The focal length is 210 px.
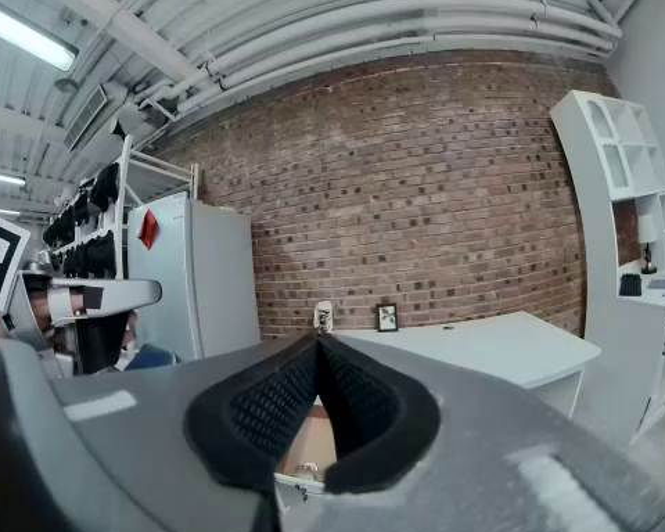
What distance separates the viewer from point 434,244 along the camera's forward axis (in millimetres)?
1070

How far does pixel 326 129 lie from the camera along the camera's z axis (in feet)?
3.713

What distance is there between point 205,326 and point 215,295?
14.9cm

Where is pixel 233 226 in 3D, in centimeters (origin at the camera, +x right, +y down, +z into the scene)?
(-54.0, -20.6, 105.4)

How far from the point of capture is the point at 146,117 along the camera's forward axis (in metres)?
1.112

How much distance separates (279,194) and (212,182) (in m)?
0.597

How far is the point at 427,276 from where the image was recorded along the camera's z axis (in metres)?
1.092

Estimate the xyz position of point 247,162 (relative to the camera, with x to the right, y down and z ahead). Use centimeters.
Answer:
(-59.0, -70.4, 126.5)

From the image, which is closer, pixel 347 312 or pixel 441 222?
pixel 441 222

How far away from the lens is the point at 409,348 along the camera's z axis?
0.889m

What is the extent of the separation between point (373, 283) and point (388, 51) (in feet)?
5.079

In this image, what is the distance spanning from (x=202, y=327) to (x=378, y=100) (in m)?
1.571

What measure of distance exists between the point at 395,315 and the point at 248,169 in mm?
1301

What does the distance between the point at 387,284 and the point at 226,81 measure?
168.4 centimetres

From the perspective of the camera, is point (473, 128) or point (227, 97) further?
point (227, 97)

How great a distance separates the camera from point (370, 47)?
0.869 metres

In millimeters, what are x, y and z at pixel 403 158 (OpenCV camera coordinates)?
(412, -593, 1057)

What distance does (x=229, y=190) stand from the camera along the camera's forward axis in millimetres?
1311

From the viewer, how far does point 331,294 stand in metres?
1.213

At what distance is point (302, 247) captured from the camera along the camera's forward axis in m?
1.227
